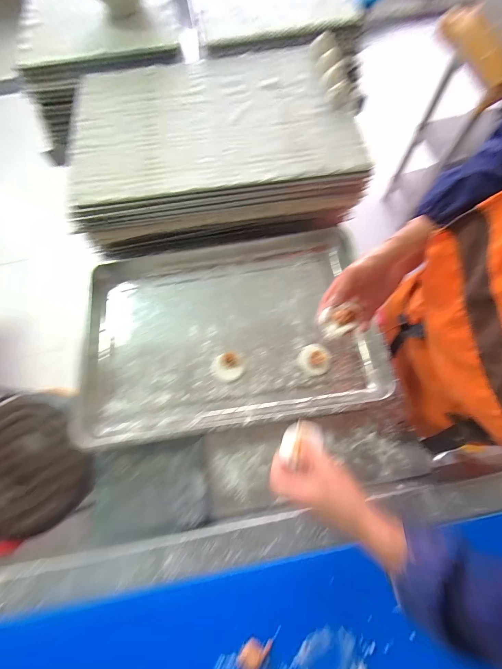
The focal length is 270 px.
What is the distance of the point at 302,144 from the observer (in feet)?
1.83

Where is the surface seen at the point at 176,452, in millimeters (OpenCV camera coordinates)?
(-136, 215, 497)

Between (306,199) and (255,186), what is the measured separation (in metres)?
0.11

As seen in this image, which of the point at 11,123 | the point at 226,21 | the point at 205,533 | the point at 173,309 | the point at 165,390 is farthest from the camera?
the point at 11,123

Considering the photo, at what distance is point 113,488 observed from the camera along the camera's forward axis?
0.47m

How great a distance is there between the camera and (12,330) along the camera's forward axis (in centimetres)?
145.1

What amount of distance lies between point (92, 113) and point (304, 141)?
451 millimetres

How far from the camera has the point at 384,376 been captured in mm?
523

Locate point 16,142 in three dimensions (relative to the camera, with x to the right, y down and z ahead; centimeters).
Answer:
(-88.7, -72.6, 103.1)

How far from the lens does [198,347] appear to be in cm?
57.4

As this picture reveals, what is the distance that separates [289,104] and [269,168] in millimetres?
206

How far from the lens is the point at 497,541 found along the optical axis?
46.3 cm

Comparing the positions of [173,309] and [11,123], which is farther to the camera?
[11,123]

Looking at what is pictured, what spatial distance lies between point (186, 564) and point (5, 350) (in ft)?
5.32

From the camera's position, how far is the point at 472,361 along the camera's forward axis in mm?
286

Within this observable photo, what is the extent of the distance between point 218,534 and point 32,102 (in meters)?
1.02

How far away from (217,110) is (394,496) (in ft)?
2.71

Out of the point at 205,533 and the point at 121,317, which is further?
the point at 121,317

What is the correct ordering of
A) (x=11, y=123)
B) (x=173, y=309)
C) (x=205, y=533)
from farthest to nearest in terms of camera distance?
(x=11, y=123), (x=173, y=309), (x=205, y=533)

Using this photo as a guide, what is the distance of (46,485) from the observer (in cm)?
61.4

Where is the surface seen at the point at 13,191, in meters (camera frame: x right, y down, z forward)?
(-0.973, -0.587, 1.115)

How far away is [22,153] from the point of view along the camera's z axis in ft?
3.44

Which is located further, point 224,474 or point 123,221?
point 123,221
